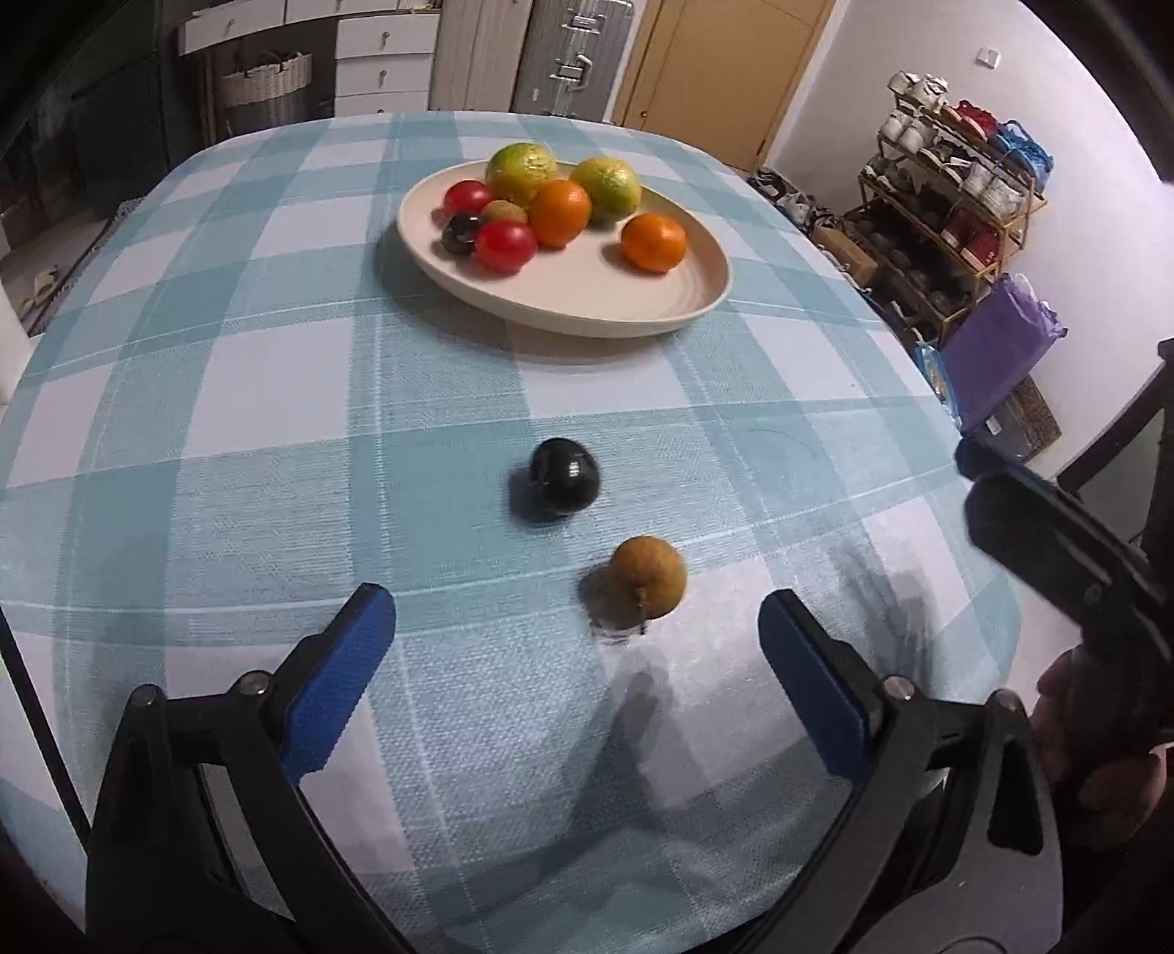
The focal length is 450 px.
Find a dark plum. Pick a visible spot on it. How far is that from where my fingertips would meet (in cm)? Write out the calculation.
Where the fingertips would meet: pixel (575, 578), depth ≈ 13.1 cm
Dark plum: pixel (565, 470), depth ≈ 17.1 cm
Ahead = object depth − fingertip depth = 17.1 − 13.1 = 4.0 cm
Right of the fingertips ≈ -0.4 cm
Down from the fingertips ≈ -3.1 cm
Straight-line distance = √(ahead² + right² + down²) = √(4.0² + (-0.4)² + (-3.1)²) = 5.1 cm
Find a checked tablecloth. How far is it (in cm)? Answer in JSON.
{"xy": [219, 456], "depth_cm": 16.0}
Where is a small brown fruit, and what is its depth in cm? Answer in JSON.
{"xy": [646, 577], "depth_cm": 15.5}
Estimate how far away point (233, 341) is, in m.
0.195
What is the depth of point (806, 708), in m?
0.078
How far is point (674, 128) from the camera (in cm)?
210.5
